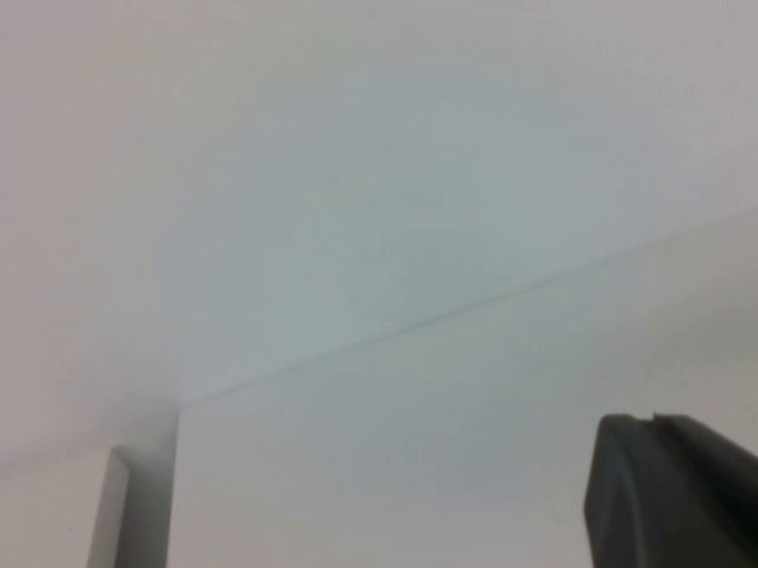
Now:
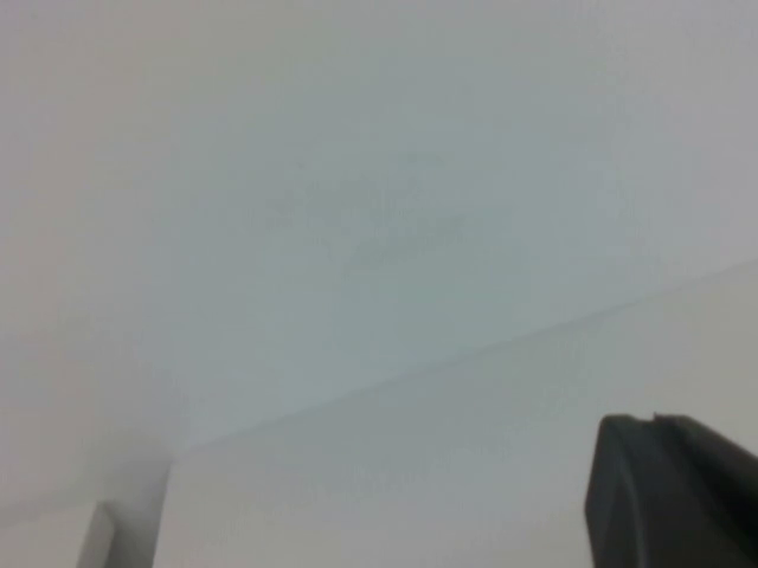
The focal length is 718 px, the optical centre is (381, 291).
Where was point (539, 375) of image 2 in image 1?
[544, 340]
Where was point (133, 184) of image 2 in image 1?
[108, 160]
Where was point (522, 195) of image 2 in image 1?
[531, 153]
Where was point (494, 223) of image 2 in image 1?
[500, 183]
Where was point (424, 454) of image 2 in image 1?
[429, 428]
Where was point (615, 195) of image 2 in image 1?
[629, 149]
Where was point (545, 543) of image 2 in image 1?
[554, 536]
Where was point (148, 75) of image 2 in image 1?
[115, 43]
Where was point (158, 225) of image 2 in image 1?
[139, 201]
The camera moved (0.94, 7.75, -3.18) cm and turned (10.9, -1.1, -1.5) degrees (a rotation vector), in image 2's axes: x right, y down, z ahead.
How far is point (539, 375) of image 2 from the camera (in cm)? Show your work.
Same point in image 1: (544, 340)
Lens distortion: small
Without the rotation = (544, 340) rotated by (-10.9, 1.1, 1.5) degrees = (561, 486)
Shift in y = 486 − 375 = 111 px
Pixels from centre = 486 − 291 = 195 px
Depth = (focal length × move down − pixels from centre × move ahead) / shift = (718 × 7.75 − 195 × (-3.18)) / 111 = (5564.5 − (-620.1)) / 111 = 6184.6 / 111 = 55.7 cm
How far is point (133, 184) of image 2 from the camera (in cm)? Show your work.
Same point in image 1: (108, 160)
Lens distortion: small
Without the rotation = (108, 160) rotated by (-10.9, 1.1, 1.5) degrees = (130, 292)
Shift in y = 292 − 184 = 108 px
Pixels from centre = 292 − 291 = 1 px
Depth = (focal length × move down − pixels from centre × move ahead) / shift = (718 × 7.75 − 1 × (-3.18)) / 108 = (5564.5 − (-3.18)) / 108 = 5567.68 / 108 = 51.6 cm
